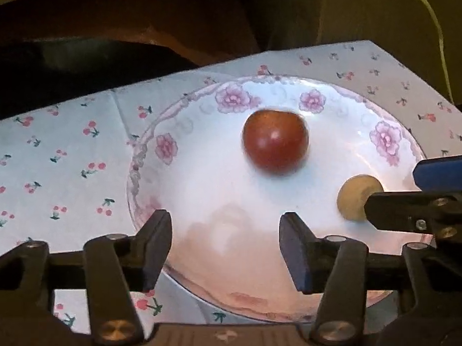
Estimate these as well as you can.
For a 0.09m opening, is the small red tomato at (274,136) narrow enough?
yes
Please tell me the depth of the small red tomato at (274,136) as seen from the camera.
Roughly 0.219m.
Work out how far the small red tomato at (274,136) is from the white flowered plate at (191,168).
Straight line: 0.060m.
